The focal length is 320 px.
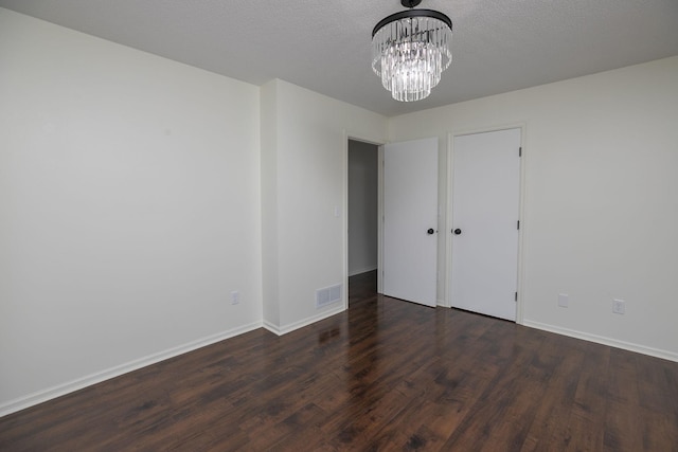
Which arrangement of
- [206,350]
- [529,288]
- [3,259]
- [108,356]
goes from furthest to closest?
[529,288]
[206,350]
[108,356]
[3,259]

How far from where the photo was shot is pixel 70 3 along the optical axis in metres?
1.89

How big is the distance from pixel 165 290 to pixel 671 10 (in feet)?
13.3

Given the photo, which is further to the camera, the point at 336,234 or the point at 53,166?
the point at 336,234

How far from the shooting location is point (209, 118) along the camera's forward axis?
9.56 ft

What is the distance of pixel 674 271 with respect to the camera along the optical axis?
2633mm

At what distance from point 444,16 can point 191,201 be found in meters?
2.39

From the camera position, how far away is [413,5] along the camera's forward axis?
188 cm

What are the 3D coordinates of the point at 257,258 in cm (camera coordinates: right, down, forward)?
(-86, 35, 336)

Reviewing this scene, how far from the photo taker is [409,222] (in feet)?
13.7

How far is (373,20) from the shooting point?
2047 mm

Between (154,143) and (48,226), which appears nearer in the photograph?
(48,226)

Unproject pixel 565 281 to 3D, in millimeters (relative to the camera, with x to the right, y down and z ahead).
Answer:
(2261, 551, 3154)

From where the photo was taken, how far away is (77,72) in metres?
2.21

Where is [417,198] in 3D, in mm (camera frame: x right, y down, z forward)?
(1019, -356, 4074)

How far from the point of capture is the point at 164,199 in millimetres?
2662

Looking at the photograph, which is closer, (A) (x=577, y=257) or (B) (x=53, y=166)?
(B) (x=53, y=166)

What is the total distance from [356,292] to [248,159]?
2482 mm

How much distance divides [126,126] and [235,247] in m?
1.36

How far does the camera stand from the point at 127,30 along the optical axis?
2.18 metres

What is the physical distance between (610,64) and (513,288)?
7.38 feet

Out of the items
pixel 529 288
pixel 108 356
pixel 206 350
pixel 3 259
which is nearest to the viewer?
pixel 3 259

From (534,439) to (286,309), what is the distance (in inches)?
87.5
